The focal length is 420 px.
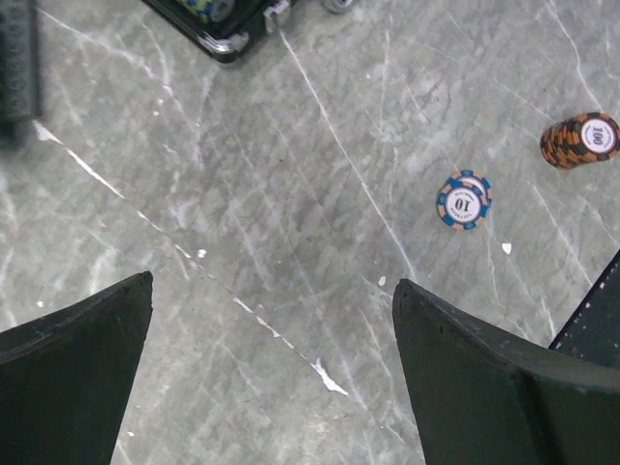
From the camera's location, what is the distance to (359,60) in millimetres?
359

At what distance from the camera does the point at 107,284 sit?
1.028ft

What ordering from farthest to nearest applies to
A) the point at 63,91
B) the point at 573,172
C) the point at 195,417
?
the point at 573,172 > the point at 63,91 > the point at 195,417

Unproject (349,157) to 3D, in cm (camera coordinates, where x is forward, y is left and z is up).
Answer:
(34.6, -3.2, 6.1)

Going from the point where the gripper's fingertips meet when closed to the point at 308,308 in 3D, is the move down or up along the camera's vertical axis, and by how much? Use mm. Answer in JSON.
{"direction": "down", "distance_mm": 40}

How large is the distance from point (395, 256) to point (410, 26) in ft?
0.66

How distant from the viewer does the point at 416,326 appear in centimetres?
12.3

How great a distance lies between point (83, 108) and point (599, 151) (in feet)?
1.35

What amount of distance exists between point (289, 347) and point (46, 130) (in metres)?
0.26

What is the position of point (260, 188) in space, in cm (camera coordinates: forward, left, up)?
(33.5, 4.0, 3.5)

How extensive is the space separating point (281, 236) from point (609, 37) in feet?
1.12

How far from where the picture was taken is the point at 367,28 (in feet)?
1.20

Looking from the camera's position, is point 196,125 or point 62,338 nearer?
point 62,338

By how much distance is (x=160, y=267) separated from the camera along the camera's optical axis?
12.55 inches

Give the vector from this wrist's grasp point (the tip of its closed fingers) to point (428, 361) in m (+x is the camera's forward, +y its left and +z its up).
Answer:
(-0.037, -0.045, -0.016)

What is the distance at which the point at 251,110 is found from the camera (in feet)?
1.13

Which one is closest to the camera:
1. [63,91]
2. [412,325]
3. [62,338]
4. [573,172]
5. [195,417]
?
[62,338]

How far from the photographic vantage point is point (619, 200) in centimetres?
36.1

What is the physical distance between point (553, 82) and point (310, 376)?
1.062ft

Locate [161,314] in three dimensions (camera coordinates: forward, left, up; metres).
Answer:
(0.314, 0.114, -0.063)

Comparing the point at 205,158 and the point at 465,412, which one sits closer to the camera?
the point at 465,412

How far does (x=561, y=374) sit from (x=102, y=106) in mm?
361

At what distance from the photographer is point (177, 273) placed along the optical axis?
1.048 feet

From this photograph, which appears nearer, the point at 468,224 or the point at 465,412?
the point at 465,412

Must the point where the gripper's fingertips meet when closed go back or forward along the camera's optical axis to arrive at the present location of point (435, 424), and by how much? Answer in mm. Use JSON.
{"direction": "back", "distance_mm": 42}

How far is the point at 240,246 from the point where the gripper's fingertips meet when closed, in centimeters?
18.3

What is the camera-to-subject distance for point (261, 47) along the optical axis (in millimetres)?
353
